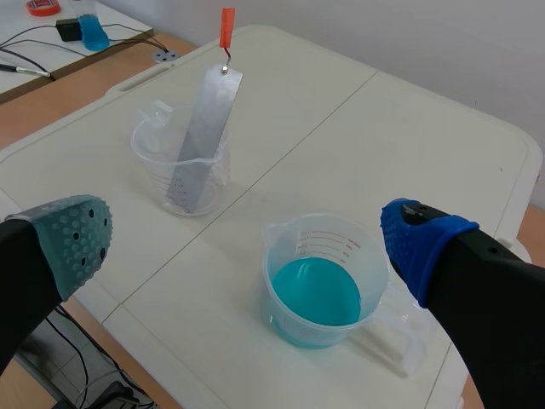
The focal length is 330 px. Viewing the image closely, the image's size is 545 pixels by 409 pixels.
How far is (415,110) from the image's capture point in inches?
20.14

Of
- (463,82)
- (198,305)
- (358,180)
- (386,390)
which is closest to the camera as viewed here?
(386,390)

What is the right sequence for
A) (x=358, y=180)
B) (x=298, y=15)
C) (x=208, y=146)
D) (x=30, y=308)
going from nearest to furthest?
(x=30, y=308) < (x=208, y=146) < (x=358, y=180) < (x=298, y=15)

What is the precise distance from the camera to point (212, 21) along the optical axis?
903mm

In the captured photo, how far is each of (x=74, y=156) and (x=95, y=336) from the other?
0.231m

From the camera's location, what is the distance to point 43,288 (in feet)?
0.276

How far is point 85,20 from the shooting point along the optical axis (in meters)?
0.894

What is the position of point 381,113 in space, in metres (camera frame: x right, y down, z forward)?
(0.157, -0.134, 0.501)

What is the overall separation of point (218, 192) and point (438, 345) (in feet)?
0.843

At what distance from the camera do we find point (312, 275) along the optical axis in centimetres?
30.5

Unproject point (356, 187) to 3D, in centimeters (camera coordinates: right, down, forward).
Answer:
(9.7, -1.9, 41.0)

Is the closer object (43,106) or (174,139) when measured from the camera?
(174,139)

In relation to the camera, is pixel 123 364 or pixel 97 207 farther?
pixel 123 364

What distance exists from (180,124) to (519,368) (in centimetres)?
35.0

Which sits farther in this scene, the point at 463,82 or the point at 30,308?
the point at 463,82

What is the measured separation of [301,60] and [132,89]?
0.926ft

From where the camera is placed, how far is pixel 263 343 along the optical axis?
0.952 feet

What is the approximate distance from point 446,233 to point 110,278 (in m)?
0.315

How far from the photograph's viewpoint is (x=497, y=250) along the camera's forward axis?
7.7 cm

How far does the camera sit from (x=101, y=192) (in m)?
0.379

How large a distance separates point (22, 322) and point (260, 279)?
256mm

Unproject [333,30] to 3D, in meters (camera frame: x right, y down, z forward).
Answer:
(0.121, -0.374, 0.718)

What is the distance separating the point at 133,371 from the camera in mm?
270
